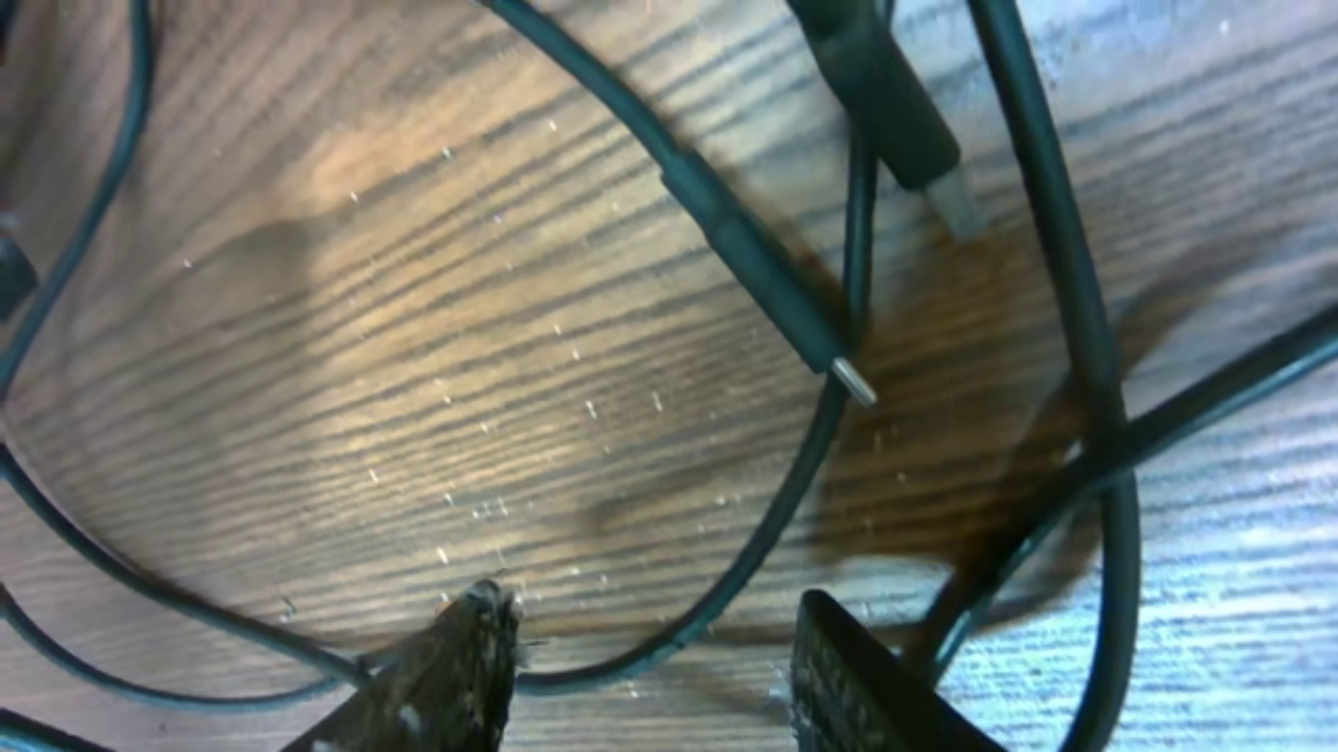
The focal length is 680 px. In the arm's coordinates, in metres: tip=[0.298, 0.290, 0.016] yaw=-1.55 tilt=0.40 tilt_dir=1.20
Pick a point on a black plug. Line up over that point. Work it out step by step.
Black plug: at (870, 76)
Where the gripper would land: (714, 539)
Gap right in the picture: about 0.021 m
Gap up in the picture: about 0.072 m
Picture right, in the arm's axes = (cos(yaw), sin(yaw)) = (cos(-1.55), sin(-1.55)) = (0.021, -1.000)
Picture up, in the arm's axes = (-sin(yaw), cos(yaw)) = (1.000, 0.021)
Move = gap right * picture right + gap up * picture up = 0.021 * (0.021, -1.000) + 0.072 * (1.000, 0.021) = (0.072, -0.019) m
Target = tip + move = (0.298, 0.290) + (0.072, -0.019) = (0.370, 0.271) m
Distance to move = sqrt(0.072^2 + (-0.019)^2) = 0.074 m
Already lined up (within 0.02 m)? 0.074 >= 0.02, so no
